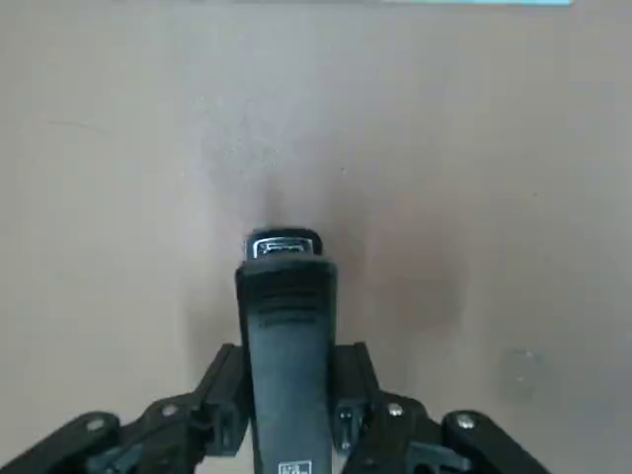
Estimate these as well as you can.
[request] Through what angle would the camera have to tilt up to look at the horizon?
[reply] 84°
